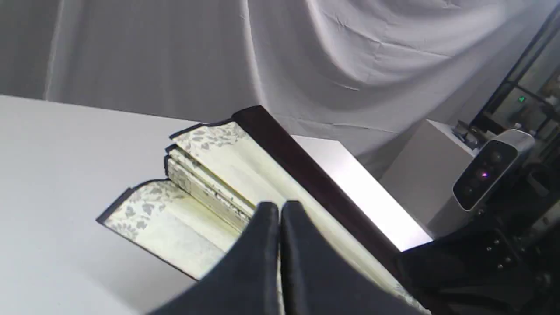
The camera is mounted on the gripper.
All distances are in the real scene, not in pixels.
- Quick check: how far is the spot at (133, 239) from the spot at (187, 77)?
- 1083 mm
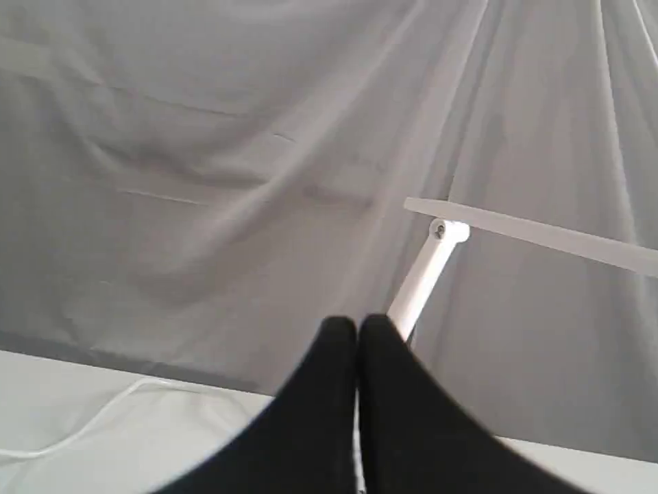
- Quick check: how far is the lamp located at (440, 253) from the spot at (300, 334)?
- 1088 mm
